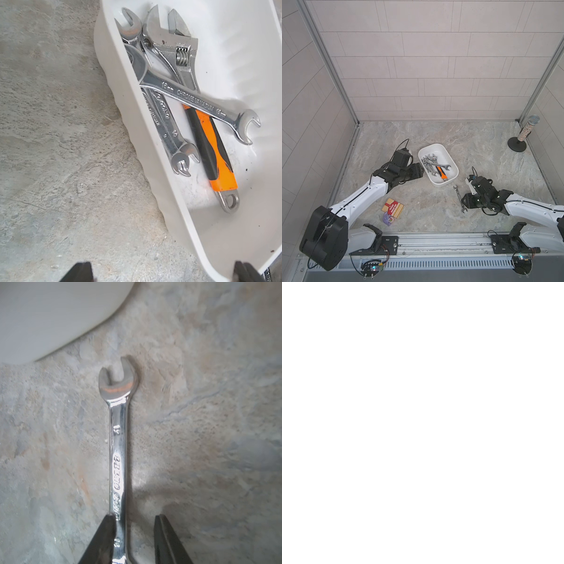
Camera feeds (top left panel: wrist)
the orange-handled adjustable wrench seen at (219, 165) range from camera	22.8 centimetres
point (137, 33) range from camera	20.1 centimetres
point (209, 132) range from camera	22.5 centimetres
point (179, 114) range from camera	22.1 centimetres
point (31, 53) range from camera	17.7 centimetres
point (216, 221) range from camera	22.9 centimetres
